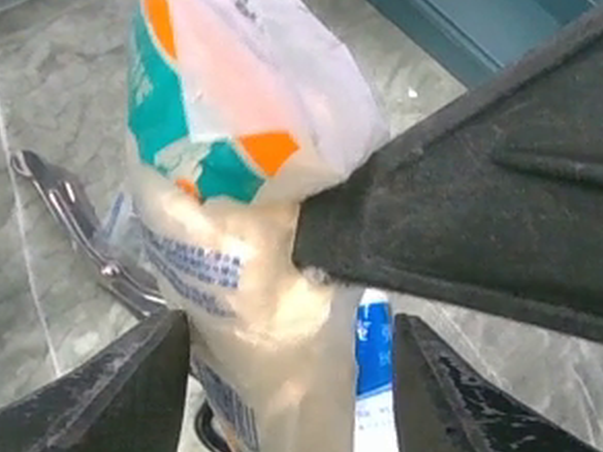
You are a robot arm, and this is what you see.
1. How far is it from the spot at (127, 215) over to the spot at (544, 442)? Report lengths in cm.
24.7 cm
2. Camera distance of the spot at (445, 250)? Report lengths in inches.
4.8 in
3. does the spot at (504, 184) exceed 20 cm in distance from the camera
no
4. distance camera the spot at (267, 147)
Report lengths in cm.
11.8 cm
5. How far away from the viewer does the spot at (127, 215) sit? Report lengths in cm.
31.4 cm
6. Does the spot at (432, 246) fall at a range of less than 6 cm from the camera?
no
